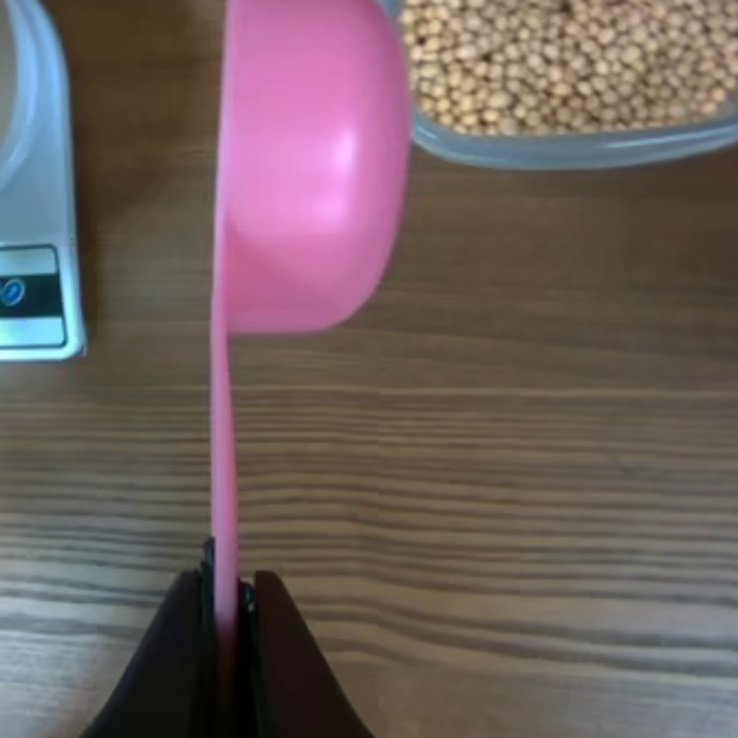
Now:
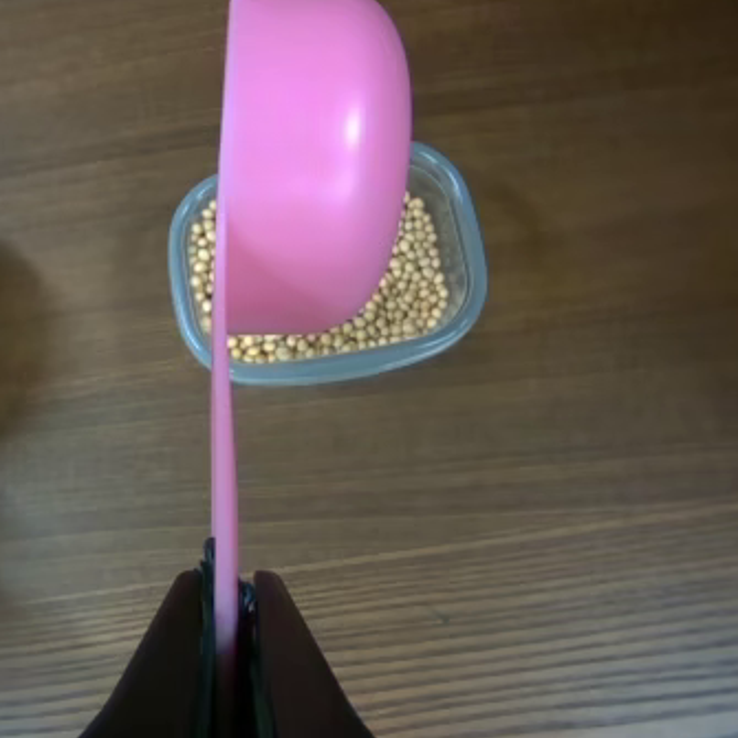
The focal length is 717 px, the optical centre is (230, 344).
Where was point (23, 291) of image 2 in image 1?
[169, 26]
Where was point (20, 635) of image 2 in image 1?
[141, 420]
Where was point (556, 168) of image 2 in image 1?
out of view
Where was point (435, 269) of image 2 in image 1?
[729, 34]
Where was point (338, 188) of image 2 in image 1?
moved
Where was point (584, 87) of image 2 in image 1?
out of view
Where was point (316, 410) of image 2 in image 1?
[515, 211]
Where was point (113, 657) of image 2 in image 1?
[239, 456]
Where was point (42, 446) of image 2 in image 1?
[180, 217]
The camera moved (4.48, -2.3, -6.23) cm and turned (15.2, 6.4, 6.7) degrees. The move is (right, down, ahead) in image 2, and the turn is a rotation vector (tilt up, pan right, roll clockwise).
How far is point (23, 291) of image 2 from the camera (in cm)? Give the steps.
Same point in image 1: (169, 26)
Lens distortion: small
Corrected for the turn = (169, 26) rotated by (-15.2, -6.4, -6.7) degrees = (71, 243)
Shift in x = 71 - 23 = 48 px
Pixels from centre = 71 - 230 = -159 px
Depth = (focal length · move right - pixels from centre · move ahead) / shift = (717 · 4.48 - (-159) · (-6.23)) / 48 = (3212.16 - 990.57) / 48 = 2221.59 / 48 = 46.3 cm
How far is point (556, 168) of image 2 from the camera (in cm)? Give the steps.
Same point in image 1: out of view, so can't triangulate
Estimated depth ≈ 44.0 cm
